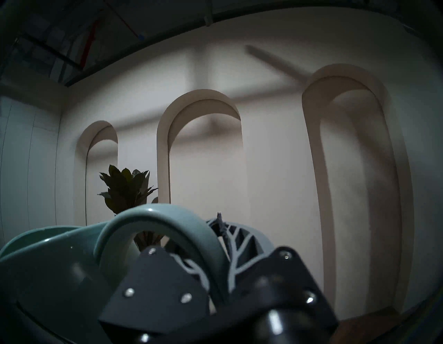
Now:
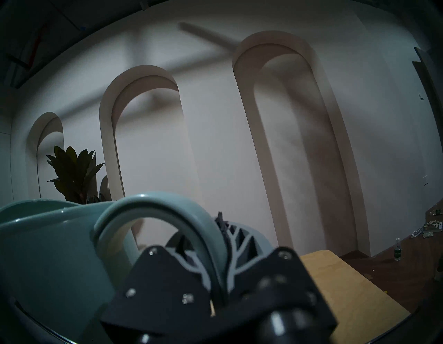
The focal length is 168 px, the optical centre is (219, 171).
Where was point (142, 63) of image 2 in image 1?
[204, 87]
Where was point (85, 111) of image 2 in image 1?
[143, 128]
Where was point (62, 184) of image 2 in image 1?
[113, 203]
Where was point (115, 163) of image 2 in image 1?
[167, 184]
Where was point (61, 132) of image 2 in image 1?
[115, 142]
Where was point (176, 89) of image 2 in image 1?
[236, 117]
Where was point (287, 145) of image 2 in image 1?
[350, 192]
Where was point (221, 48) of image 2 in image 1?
[290, 79]
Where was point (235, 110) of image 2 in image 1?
[300, 150]
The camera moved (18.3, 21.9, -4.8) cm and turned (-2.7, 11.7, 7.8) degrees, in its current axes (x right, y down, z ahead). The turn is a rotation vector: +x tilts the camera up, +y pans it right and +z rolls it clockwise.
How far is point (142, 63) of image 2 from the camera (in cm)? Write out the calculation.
In image 1: (204, 87)
Lens distortion: too large to triangulate
Depth ≈ 144.8 cm
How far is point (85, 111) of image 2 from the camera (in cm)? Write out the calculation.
In image 1: (143, 128)
Lens distortion: too large to triangulate
Depth ≈ 147.0 cm
